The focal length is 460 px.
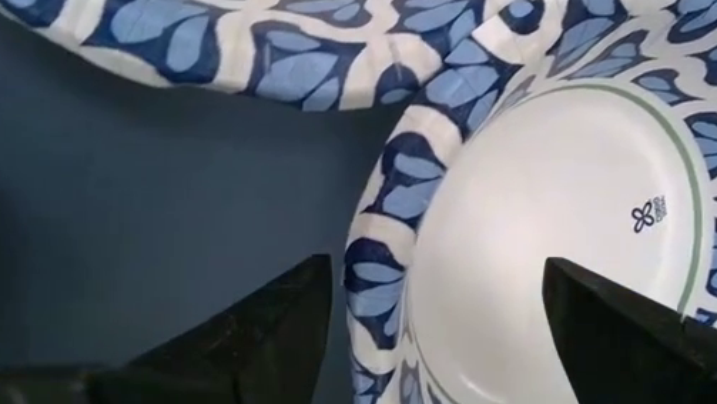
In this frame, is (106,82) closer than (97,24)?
No

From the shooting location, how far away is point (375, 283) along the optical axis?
0.100 meters

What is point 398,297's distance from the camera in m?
0.102

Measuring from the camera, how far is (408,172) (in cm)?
9.8

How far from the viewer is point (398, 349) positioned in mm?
106

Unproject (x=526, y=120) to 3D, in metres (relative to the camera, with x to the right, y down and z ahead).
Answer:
(0.058, -0.028, 0.153)

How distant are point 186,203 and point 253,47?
0.076 metres

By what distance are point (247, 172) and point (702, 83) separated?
151mm

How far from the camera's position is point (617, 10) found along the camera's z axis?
0.103m

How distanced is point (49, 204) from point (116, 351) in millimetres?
52

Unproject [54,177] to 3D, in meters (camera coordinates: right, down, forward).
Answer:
(-0.089, -0.007, 0.142)

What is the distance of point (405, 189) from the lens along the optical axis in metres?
0.098

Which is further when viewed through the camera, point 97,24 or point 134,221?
point 134,221

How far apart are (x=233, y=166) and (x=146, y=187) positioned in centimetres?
2.7

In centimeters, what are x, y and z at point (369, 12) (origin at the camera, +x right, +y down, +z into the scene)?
(0.3, -4.2, 10.2)

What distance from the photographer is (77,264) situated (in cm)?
14.9

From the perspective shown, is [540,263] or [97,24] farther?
[540,263]

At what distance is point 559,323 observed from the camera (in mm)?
95

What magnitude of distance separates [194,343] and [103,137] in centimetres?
10.1

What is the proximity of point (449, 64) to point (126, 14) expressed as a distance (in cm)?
6.3

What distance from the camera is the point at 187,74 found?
3.54 inches
